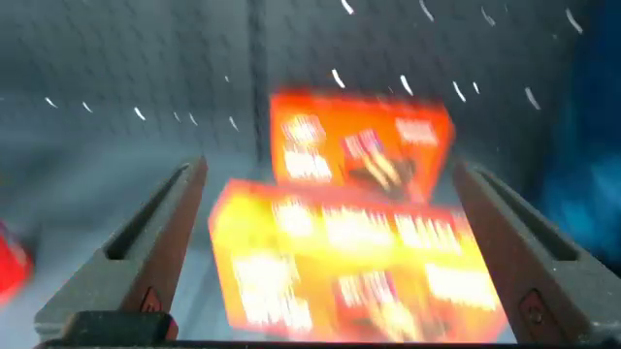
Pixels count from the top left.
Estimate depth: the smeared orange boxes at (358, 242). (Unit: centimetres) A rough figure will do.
23

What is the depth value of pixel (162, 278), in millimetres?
83

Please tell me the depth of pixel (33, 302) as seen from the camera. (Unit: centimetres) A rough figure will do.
28

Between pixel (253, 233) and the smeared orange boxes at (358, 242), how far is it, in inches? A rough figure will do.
3

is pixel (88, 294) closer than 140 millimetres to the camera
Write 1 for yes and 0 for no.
1

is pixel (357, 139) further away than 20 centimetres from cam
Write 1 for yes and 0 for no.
1

